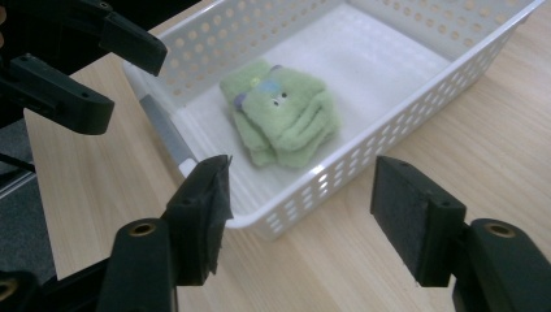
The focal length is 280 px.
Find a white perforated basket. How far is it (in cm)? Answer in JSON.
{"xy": [397, 53], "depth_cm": 30.8}
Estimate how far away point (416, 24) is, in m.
0.307
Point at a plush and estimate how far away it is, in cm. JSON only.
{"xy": [280, 100], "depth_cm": 24.4}
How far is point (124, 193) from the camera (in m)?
0.286
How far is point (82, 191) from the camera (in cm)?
29.7
